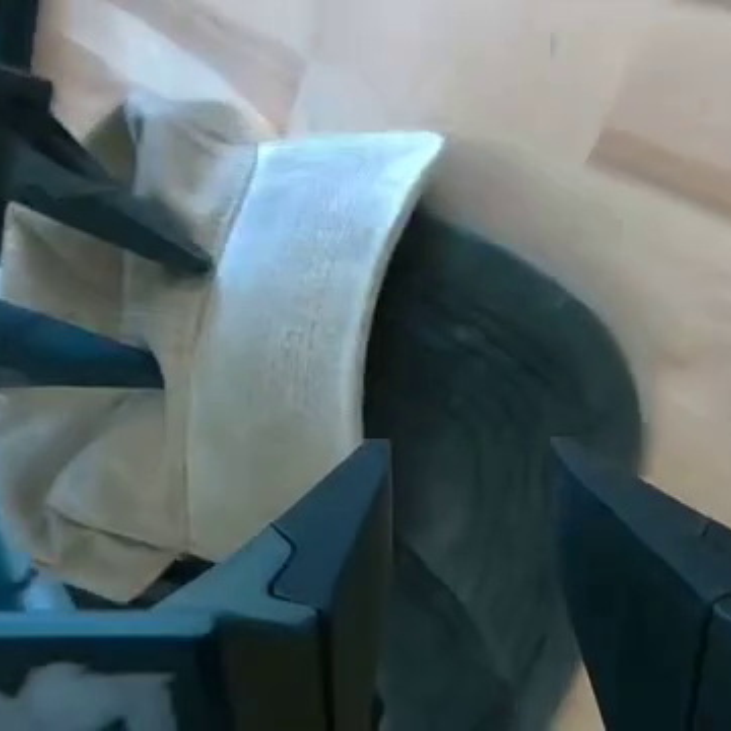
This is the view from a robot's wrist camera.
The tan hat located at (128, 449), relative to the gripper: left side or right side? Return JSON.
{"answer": "left"}

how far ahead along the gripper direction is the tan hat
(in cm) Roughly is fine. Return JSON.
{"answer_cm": 10}

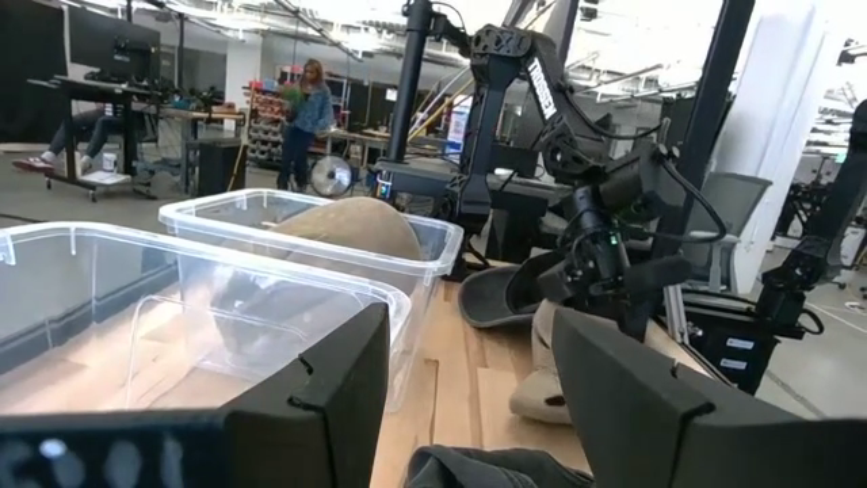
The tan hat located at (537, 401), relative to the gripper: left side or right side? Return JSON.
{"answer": "right"}

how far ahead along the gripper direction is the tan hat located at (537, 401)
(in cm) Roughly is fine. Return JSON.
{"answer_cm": 20}

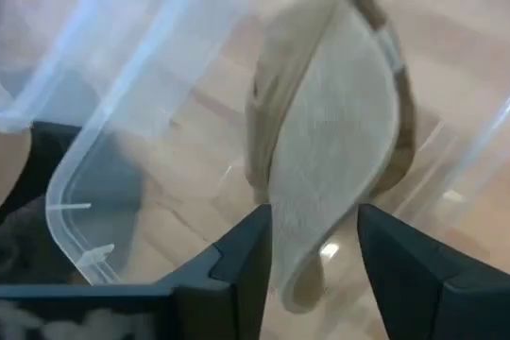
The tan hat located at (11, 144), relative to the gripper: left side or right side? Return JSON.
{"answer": "left"}

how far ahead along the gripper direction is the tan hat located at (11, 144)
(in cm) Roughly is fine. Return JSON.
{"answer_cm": 21}

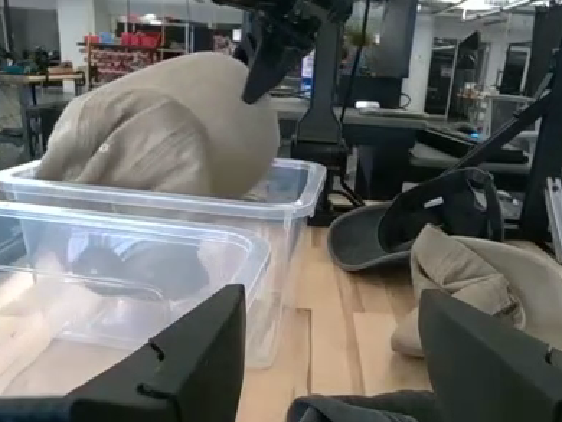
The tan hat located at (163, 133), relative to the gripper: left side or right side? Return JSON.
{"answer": "left"}

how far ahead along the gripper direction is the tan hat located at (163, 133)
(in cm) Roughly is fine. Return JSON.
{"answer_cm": 25}

